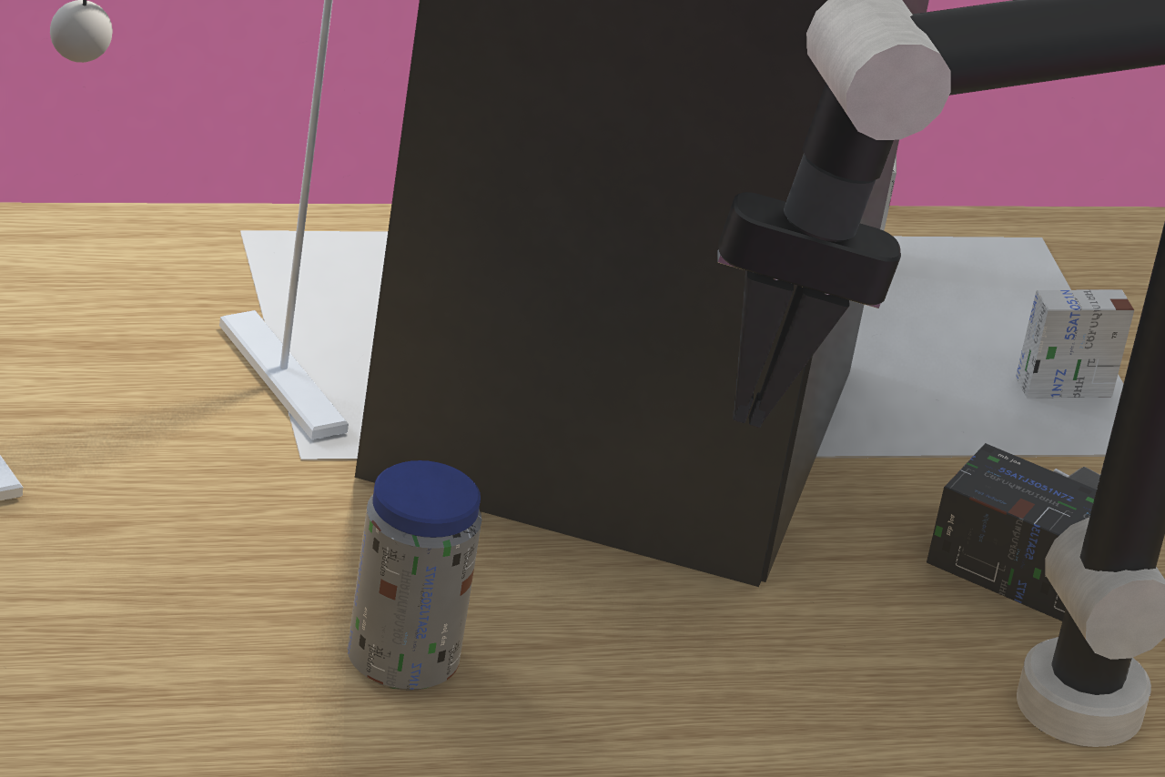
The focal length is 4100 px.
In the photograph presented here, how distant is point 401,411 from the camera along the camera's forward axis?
296.3cm

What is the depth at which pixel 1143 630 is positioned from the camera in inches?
110.82

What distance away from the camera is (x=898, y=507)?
3.08 metres

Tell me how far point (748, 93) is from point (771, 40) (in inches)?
1.73

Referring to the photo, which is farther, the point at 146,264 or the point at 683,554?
the point at 146,264

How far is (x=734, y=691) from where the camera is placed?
2855 mm

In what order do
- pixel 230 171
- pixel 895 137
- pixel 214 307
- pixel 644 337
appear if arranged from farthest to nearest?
pixel 230 171 → pixel 214 307 → pixel 644 337 → pixel 895 137

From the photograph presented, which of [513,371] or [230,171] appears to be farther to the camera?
[230,171]

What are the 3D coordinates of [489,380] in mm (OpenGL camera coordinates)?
(-67, 6, -2929)

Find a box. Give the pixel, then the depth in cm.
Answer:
(1007, 526), 296.8 cm

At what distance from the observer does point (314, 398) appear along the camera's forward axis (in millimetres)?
3059

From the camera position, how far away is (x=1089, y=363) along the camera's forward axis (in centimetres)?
321.7

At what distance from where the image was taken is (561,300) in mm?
2879

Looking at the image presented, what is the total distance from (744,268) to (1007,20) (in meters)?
0.23

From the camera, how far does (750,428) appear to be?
9.493 feet

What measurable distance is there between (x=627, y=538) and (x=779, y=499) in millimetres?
119

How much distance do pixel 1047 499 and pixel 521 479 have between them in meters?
0.38

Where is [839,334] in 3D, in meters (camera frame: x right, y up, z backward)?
(0.190, 0.040, -3.032)
